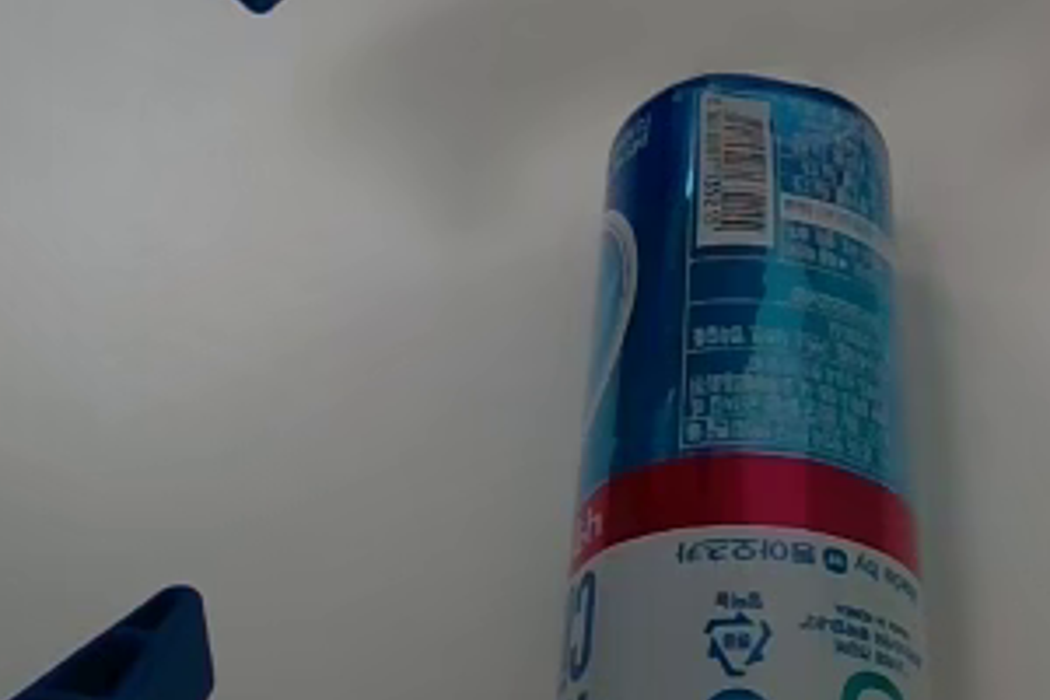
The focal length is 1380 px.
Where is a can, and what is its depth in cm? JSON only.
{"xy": [740, 670], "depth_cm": 17.4}
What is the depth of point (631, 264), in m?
0.222
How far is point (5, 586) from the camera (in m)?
0.246
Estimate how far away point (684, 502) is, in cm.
19.0
